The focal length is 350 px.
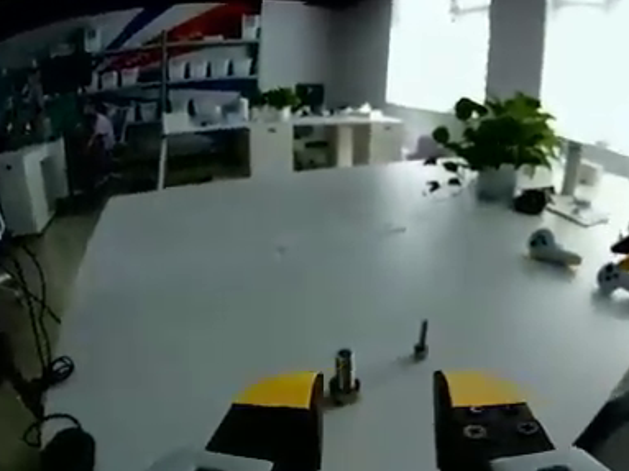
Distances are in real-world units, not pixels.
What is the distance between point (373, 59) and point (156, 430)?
4987mm

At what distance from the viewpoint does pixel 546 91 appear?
209.3cm

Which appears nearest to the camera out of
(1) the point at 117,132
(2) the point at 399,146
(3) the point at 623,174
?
(3) the point at 623,174

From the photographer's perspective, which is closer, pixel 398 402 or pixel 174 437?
pixel 174 437

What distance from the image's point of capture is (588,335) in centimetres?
39.1

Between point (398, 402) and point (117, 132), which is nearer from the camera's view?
point (398, 402)

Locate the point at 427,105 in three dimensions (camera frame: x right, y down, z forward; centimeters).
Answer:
(127.5, -150.4, 366.9)

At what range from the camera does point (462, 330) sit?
1.464 feet

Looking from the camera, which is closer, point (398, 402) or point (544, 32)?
point (398, 402)

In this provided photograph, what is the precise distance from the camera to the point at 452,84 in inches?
128.79

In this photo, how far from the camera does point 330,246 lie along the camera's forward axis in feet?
2.30

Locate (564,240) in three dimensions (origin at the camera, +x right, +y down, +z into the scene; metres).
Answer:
(0.610, 0.018, 0.700)

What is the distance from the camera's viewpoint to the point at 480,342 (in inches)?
16.51

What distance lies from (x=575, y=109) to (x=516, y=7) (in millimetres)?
998

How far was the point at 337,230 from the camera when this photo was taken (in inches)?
30.75

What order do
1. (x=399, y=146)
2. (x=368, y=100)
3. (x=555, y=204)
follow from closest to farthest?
(x=555, y=204) → (x=399, y=146) → (x=368, y=100)

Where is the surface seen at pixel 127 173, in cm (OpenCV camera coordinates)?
(-257.3, -79.3, 418.9)

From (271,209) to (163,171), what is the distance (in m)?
2.51

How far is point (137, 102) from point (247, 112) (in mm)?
2675

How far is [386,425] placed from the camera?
31.5cm

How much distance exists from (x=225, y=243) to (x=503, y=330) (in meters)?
0.55

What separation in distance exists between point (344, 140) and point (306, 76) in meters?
2.08

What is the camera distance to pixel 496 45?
7.642ft
